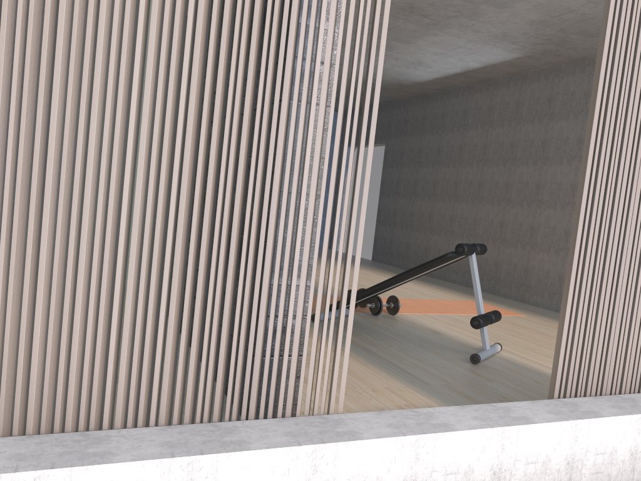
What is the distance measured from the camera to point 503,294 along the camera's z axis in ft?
22.5

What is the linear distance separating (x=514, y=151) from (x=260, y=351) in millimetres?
6021

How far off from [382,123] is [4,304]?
8936 mm

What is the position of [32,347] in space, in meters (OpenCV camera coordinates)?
(-0.73, 0.27, 1.40)

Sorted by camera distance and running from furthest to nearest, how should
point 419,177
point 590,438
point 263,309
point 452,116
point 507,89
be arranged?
point 419,177
point 452,116
point 507,89
point 590,438
point 263,309

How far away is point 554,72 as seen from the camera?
20.9ft

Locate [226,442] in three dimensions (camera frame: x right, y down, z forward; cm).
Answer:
(-25, 53, 144)

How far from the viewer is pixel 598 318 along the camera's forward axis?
7.28ft

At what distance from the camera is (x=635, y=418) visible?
2049mm

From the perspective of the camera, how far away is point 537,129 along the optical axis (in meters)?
6.56

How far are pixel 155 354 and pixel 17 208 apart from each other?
52 cm

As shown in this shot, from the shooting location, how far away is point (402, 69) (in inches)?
288

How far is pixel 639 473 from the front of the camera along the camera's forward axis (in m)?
2.10

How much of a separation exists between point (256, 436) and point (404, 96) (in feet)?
26.9

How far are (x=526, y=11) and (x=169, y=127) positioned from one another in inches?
173

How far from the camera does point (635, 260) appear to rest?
2281mm

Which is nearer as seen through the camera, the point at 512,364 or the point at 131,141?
the point at 131,141

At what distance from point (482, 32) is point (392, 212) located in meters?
4.12

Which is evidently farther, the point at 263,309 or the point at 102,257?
the point at 263,309

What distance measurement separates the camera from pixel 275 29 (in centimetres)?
153

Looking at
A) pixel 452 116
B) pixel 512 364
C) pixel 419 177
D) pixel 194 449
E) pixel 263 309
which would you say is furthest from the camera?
pixel 419 177

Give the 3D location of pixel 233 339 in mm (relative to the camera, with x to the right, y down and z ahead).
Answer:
(-247, 283, 1582)

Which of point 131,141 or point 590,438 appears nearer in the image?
point 131,141
